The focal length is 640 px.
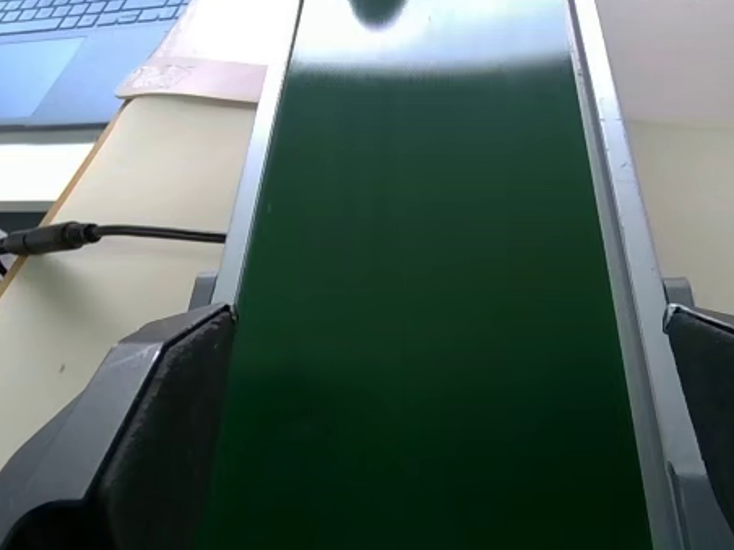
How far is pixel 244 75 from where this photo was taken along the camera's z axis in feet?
0.970

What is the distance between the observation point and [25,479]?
2.44 inches

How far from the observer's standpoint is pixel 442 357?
0.430ft

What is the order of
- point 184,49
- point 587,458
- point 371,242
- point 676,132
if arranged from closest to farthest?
point 587,458, point 371,242, point 676,132, point 184,49

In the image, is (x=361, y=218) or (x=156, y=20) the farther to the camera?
(x=156, y=20)

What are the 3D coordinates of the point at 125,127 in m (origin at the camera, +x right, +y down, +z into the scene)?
(-0.107, -0.066, 0.292)

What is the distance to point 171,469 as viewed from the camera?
0.240ft

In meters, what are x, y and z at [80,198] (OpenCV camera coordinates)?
(-0.116, -0.031, 0.265)

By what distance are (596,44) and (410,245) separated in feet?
0.276

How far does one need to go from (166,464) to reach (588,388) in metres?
0.084

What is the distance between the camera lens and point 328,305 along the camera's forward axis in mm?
141

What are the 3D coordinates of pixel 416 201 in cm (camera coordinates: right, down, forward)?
(1.2, -1.8, 15.6)

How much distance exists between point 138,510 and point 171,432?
0.034 feet

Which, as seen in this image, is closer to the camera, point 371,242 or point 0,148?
point 371,242

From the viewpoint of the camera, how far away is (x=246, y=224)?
155 millimetres

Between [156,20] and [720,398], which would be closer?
[720,398]

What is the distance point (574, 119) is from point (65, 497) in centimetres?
14.5

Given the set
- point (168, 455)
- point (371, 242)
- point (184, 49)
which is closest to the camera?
point (168, 455)

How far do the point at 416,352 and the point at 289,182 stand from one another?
0.199 feet

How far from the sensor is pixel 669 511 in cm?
9.9

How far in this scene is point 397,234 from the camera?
152 mm

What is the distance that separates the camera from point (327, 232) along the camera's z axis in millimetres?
155

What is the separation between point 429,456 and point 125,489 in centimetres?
6.6
